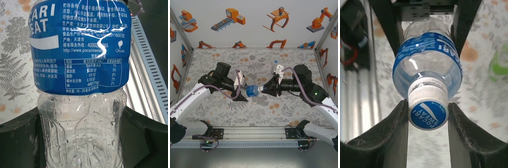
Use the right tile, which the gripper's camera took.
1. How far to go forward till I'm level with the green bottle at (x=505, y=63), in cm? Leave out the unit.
21.4
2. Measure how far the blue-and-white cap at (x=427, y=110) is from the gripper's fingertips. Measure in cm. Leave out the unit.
2.7
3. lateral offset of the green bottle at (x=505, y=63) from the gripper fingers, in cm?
right by 15.3
